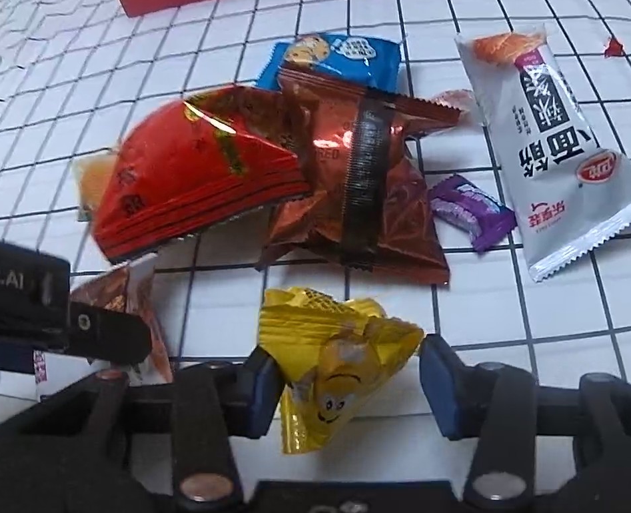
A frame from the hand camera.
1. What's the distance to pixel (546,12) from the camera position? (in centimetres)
About 29.3 cm
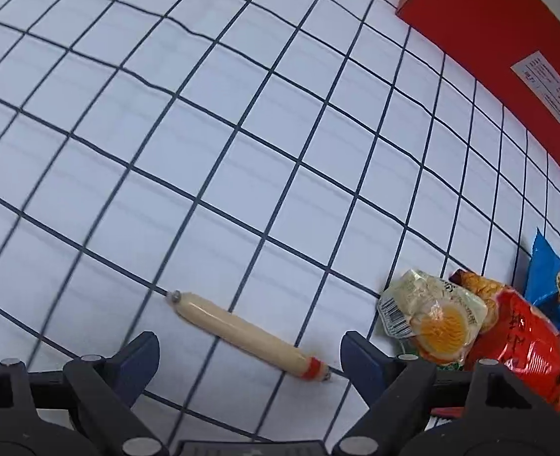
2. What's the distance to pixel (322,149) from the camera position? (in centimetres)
About 20.4 cm
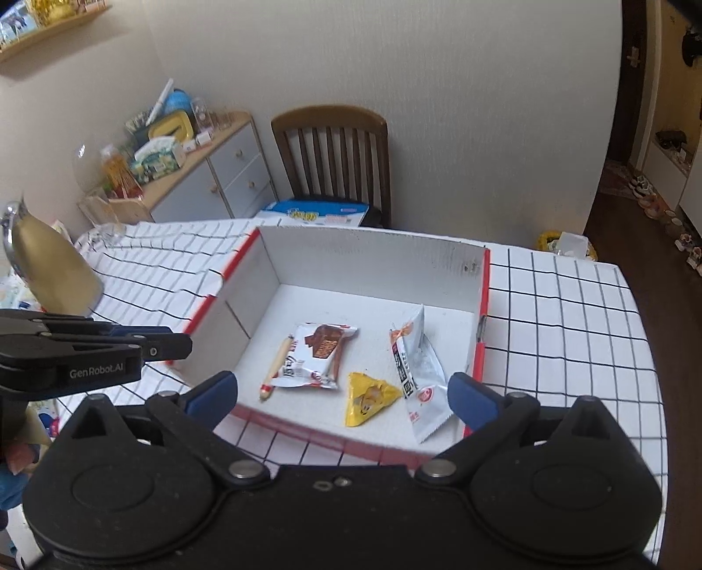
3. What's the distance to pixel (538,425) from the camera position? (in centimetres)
About 7.6 cm
